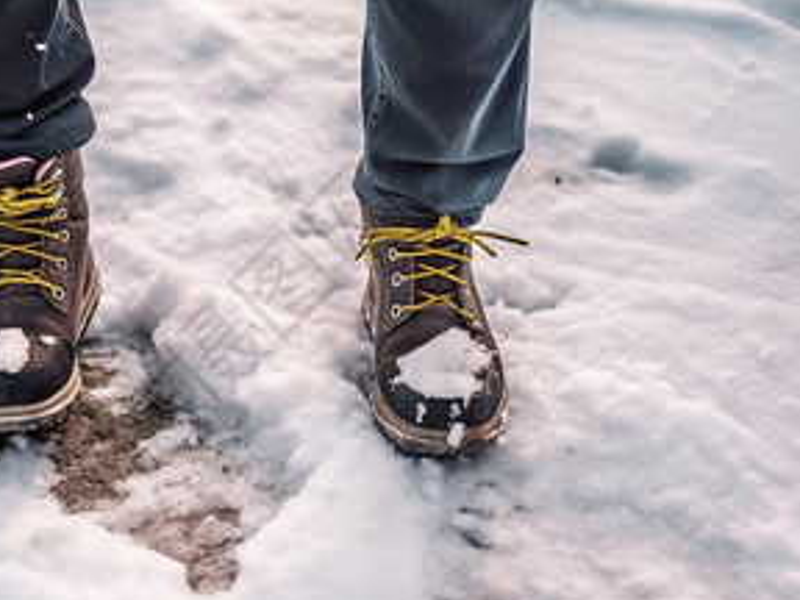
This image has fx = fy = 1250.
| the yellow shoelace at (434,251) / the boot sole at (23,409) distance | 32.1cm |
